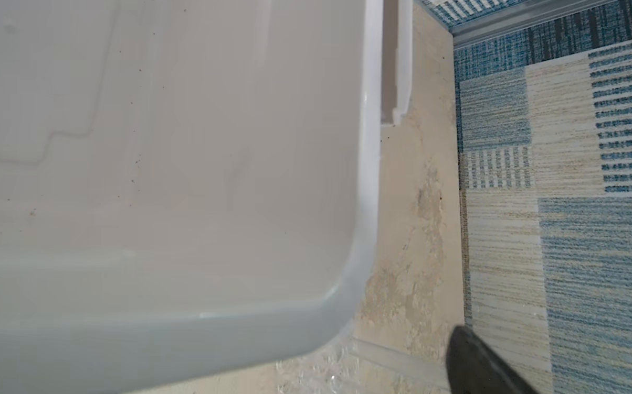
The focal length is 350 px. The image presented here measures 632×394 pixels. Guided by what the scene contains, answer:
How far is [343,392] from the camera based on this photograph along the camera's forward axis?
38.2 cm

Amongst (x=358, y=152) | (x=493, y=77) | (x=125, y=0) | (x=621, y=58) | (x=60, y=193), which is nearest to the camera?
(x=358, y=152)

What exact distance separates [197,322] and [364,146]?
73 millimetres

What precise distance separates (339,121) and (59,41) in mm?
181

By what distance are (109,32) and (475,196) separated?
2.092 ft

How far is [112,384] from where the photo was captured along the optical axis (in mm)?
66

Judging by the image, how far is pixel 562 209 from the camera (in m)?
0.590

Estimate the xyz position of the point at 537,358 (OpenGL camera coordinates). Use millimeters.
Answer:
(334, -223, -607)

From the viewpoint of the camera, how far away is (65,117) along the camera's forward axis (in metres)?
0.191

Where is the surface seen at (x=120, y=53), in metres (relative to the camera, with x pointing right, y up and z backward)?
(-0.129, 0.089, -0.212)

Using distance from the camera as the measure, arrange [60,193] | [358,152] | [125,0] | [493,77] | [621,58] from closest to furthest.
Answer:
1. [358,152]
2. [60,193]
3. [125,0]
4. [621,58]
5. [493,77]

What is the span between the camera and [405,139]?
498 millimetres

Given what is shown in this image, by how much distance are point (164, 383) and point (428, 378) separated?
0.516 metres

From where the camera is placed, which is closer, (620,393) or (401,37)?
(401,37)

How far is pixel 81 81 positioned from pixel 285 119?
14.4 cm

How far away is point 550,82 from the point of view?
60.2cm

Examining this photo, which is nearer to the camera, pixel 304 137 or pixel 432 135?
pixel 304 137

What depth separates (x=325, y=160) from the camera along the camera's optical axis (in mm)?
129

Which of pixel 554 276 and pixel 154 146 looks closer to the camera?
pixel 154 146

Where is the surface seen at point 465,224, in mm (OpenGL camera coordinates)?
(270, -41, -686)

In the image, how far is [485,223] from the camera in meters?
0.665

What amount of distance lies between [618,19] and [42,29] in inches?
28.85

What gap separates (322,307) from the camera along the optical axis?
104mm
